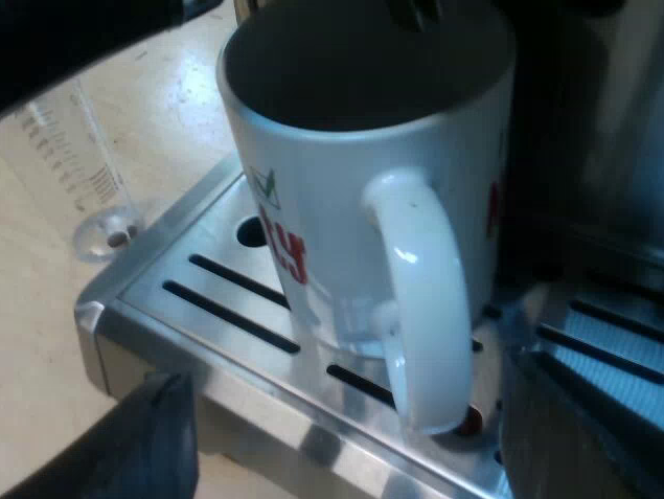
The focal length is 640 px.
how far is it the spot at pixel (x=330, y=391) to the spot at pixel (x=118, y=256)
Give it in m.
Around 0.116 m.

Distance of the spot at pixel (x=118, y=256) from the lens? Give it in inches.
10.6 in, roughly.

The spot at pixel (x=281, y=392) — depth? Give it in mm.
Looks like 213 mm.

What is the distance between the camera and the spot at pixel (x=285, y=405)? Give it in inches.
Depth: 8.3 in.

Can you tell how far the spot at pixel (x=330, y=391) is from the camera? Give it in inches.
The depth is 8.2 in.

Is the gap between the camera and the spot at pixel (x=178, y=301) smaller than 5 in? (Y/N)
N.

